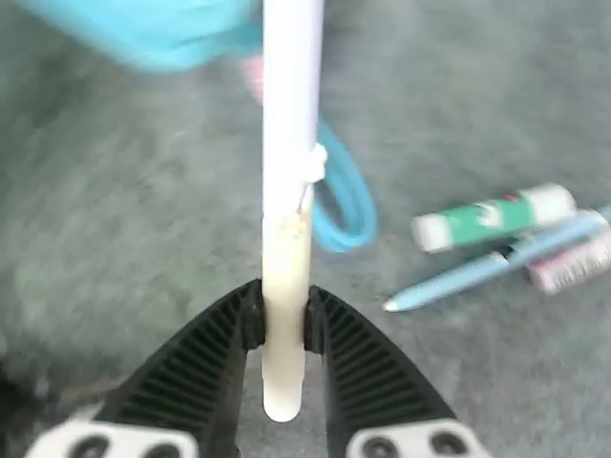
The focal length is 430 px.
### please estimate depth for the surface at (223, 190)
(in centimeters) Tell me briefly.
Around 23.2 cm.

### Give me the range from the camera to the surface at (573, 306). (in centimeters) Tell me briefly.
Somewhere near 26.6 cm.

### How far away from the viewer does the white pen near (291, 143) sit? (in centimeters) Tell me briefly.
Somewhere near 10.4 cm.

### Estimate the camera's range to the surface at (508, 177). (in centimeters) Tell me briefly.
24.3 cm, roughly.

### In this image, is the surface at (447, 69) over 10 cm away from the camera?
yes

### what depth is the surface at (550, 83) at
(in centimeters) Answer in a sentence.
Its depth is about 23.3 cm.

